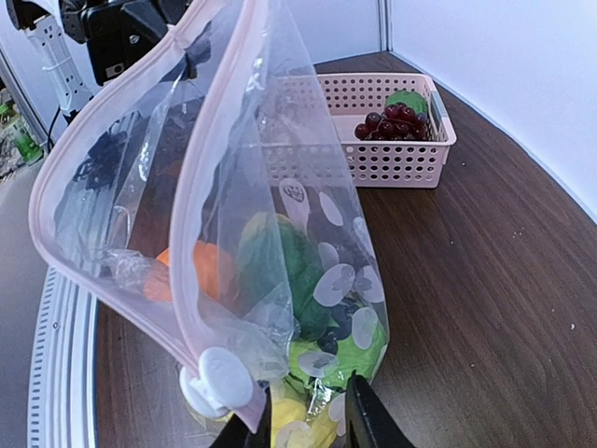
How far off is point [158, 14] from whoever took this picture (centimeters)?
16.0

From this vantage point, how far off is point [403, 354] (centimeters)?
27.6

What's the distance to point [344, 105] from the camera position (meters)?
0.539

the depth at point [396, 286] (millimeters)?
325

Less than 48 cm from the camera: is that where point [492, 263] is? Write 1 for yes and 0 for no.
1

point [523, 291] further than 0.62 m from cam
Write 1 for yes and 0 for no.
0

